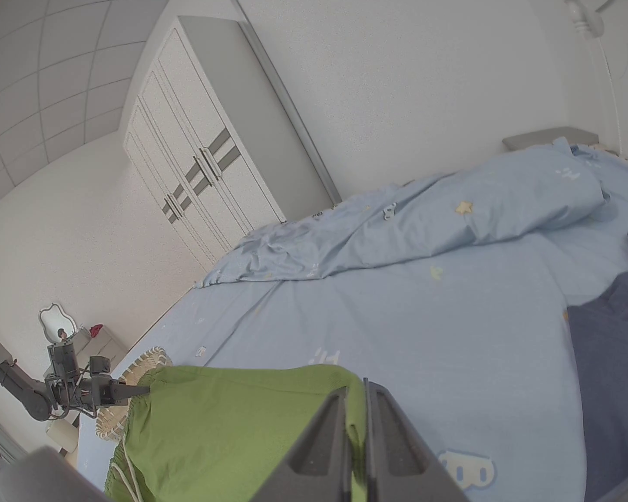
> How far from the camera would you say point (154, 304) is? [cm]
245.0 cm
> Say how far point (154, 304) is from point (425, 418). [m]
3.118 m
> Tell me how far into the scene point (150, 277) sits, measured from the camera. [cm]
236.9 cm
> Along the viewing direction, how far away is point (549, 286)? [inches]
7.2 in
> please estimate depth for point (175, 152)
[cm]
150.6 cm
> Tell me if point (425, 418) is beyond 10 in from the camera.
No
